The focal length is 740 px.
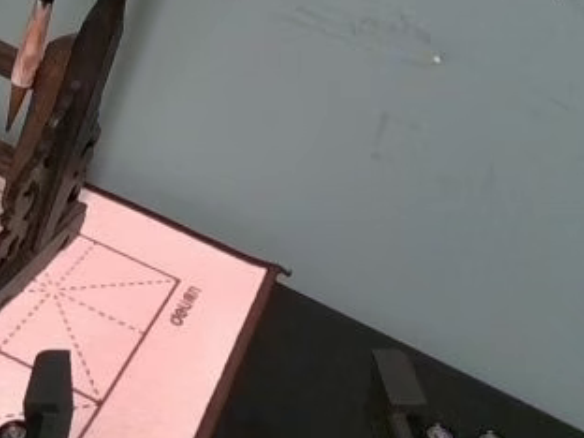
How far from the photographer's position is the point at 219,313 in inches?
14.80

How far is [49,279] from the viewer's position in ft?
1.134

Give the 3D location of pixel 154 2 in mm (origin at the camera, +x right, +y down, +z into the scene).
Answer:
(-74, -117, 383)

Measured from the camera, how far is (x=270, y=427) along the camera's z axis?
32.7 centimetres

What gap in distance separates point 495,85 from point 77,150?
208 mm

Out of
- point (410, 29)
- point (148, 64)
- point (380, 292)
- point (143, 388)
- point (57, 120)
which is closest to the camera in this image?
point (57, 120)

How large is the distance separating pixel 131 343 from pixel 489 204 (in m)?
0.199

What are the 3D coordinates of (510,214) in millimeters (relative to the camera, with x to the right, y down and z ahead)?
(112, -4, 405)

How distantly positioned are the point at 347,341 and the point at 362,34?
0.159 meters

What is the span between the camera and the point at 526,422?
16.17 inches

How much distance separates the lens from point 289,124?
0.401 meters

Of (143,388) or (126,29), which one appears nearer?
(143,388)

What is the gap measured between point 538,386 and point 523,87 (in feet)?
0.568

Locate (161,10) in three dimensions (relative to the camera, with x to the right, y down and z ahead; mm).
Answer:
(-70, -113, 384)

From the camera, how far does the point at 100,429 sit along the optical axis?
11.35 inches

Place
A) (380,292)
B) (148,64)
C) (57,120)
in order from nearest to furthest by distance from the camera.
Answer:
(57,120)
(148,64)
(380,292)

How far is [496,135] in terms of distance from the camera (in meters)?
0.388

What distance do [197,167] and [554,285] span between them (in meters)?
0.202

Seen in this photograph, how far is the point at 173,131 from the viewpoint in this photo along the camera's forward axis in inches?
16.23

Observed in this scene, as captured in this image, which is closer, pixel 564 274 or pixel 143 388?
pixel 143 388

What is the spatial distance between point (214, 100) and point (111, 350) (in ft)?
0.492

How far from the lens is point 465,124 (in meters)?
0.388

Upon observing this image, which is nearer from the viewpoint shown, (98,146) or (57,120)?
(57,120)
